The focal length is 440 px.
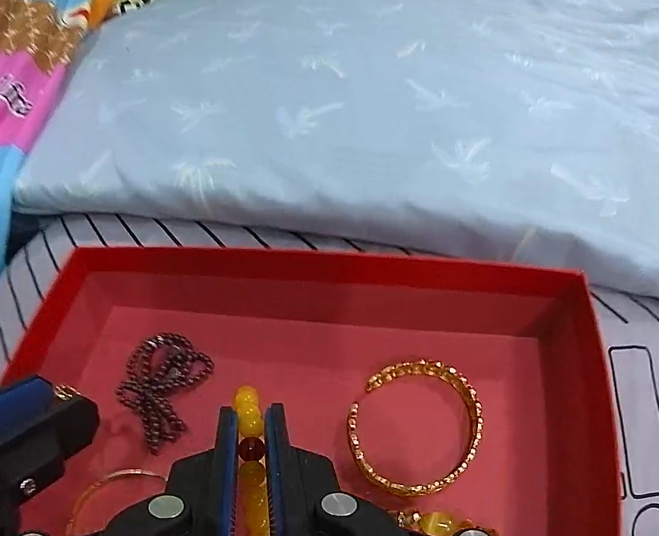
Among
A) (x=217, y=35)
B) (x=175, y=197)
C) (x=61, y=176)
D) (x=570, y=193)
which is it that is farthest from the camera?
(x=217, y=35)

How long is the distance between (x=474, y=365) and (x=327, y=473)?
11.7 cm

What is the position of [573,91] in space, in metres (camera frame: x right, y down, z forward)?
(0.198, -0.142, 0.289)

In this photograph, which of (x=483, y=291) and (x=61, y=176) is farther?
(x=61, y=176)

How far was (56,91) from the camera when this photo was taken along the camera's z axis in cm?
34.4

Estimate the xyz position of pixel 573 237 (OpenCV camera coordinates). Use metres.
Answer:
(0.122, -0.018, 0.194)

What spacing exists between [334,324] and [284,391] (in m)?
0.040

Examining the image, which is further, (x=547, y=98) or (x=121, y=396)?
(x=547, y=98)

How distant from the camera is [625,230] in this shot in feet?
0.638

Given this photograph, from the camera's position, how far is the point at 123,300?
8.54 inches

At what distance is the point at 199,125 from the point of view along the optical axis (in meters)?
0.274

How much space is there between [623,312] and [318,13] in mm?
404

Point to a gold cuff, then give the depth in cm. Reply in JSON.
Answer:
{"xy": [420, 428], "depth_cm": 17.0}

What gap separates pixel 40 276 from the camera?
0.249 metres

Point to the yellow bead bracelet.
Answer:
(250, 404)

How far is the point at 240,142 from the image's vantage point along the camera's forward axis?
0.842 ft

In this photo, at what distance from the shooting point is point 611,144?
0.795 feet

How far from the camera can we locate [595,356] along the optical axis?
0.454ft

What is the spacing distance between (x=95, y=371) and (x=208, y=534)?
16.3 cm
